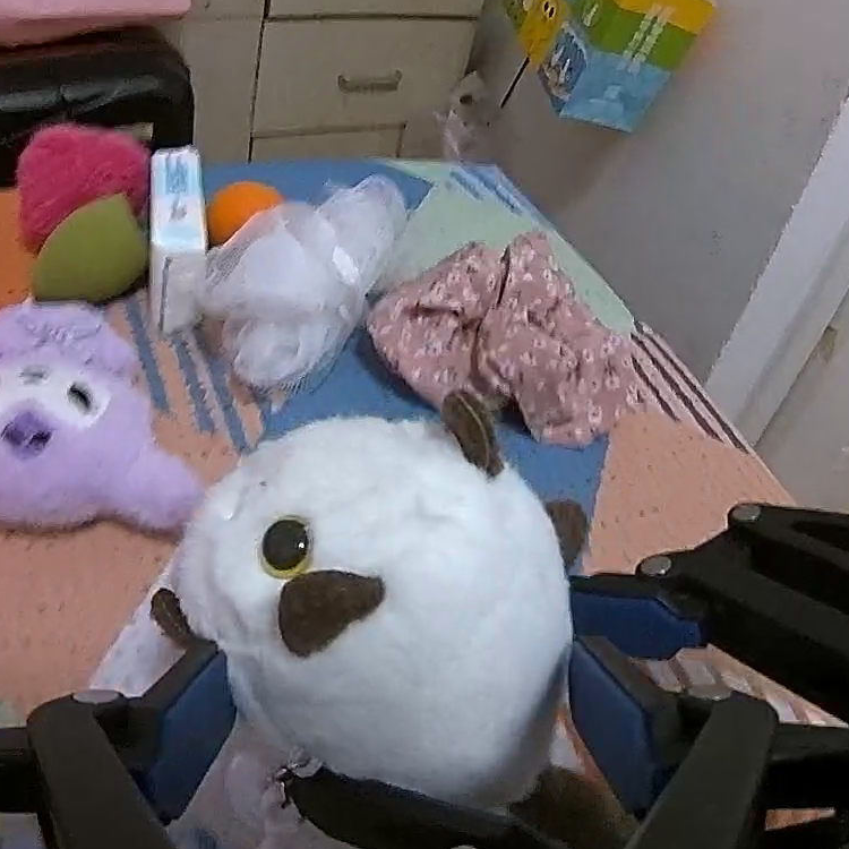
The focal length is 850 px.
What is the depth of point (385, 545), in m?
0.137
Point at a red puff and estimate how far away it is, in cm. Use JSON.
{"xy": [68, 165], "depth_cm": 32.8}
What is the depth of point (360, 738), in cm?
13.9
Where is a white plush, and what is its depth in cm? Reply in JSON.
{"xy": [439, 692], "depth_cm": 13.6}
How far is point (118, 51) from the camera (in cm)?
81.9
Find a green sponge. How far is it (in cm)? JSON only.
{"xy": [93, 253], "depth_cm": 32.0}
